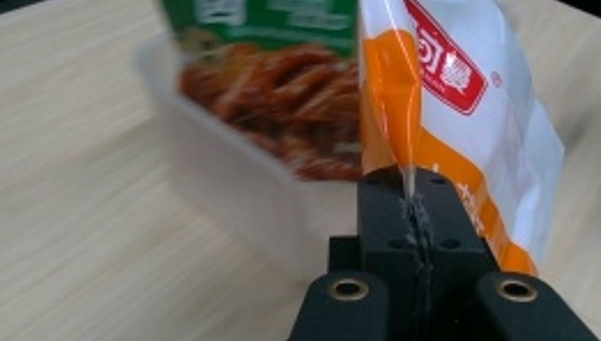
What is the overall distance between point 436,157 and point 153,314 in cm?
19.2

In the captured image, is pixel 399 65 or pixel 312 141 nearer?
pixel 399 65

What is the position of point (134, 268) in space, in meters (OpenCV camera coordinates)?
(-0.088, 0.053, 0.281)

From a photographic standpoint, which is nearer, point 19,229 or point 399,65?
point 399,65

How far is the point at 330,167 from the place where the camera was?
0.317 meters

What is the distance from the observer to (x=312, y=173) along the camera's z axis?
1.059 feet

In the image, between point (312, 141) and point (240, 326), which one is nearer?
point (240, 326)

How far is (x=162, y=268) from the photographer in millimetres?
281

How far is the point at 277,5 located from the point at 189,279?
0.150 metres

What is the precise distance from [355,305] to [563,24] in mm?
566

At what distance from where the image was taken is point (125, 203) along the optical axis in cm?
31.1

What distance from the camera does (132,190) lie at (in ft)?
1.047

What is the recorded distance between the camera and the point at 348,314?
0.066 metres

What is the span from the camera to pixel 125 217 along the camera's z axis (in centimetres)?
30.4

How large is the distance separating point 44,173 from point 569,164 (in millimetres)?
363

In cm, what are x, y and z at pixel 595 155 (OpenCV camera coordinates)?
(23.4, -1.2, 37.2)

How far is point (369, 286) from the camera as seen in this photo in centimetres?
7.1
